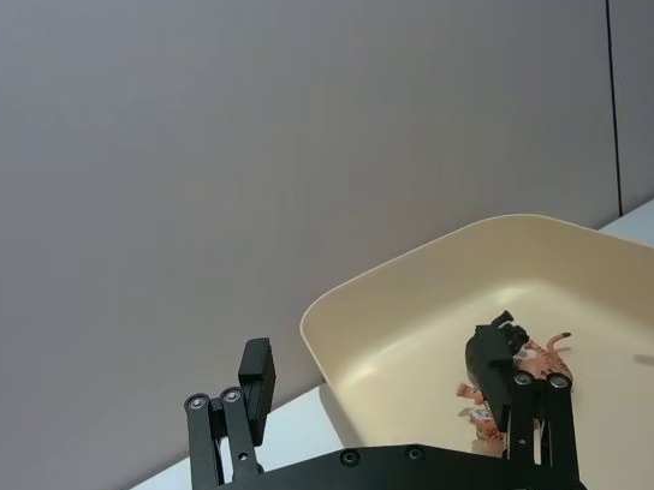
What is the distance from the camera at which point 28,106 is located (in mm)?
294

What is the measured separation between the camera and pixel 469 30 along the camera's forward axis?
39.8 cm

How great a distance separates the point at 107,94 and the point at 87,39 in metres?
0.033

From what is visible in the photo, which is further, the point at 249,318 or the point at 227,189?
the point at 249,318

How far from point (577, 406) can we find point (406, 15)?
12.56 inches

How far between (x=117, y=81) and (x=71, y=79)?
26 mm

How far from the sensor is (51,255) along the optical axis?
31.9 cm

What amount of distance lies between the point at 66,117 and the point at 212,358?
0.202 meters

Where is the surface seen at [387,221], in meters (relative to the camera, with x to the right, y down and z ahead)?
(0.054, -0.021, 0.416)

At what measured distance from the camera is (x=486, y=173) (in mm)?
445

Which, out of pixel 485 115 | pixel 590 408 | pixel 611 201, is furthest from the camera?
pixel 611 201

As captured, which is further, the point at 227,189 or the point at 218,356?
the point at 218,356

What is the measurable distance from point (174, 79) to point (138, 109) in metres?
0.031

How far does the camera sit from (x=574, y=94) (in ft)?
1.516

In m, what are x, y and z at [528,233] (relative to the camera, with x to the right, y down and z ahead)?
(0.186, -0.011, 0.429)

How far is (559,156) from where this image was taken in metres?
0.476

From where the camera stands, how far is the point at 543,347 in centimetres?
37.5

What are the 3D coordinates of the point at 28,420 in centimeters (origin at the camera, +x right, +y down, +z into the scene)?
(-21.0, 12.4, 34.0)

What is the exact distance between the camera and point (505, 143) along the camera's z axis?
445 millimetres

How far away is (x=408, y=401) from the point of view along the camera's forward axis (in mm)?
366

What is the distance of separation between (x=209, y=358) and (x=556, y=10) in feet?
1.432

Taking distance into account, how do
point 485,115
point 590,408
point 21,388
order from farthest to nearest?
point 485,115 > point 21,388 > point 590,408

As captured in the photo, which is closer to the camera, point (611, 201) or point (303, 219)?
point (303, 219)
